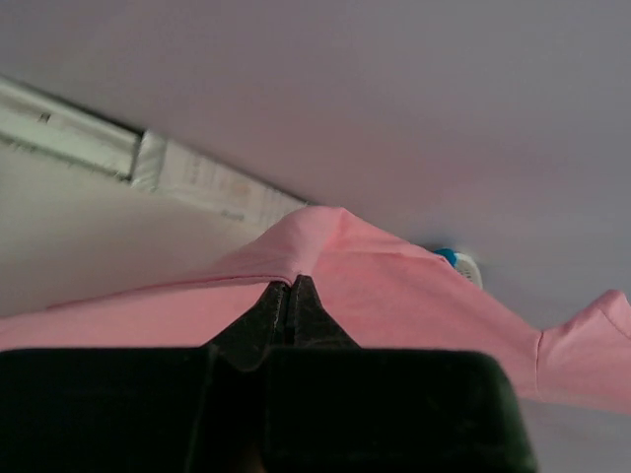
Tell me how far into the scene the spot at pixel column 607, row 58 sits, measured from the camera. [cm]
It's roughly 21.1 cm from the lens.
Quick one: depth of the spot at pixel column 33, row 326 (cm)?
25.5 cm, roughly.
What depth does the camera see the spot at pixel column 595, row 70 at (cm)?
The spot at pixel column 595, row 70 sits about 22.0 cm away.
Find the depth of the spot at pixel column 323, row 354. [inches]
Estimated at 1.4 in.
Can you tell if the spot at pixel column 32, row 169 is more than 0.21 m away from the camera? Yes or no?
Yes.
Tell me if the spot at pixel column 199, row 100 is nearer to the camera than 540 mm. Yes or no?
Yes.
